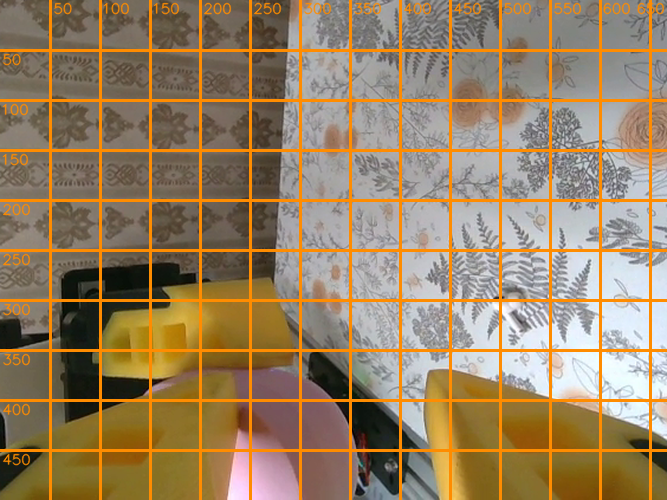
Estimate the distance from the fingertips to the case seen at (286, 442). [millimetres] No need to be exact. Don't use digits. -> fourteen millimetres
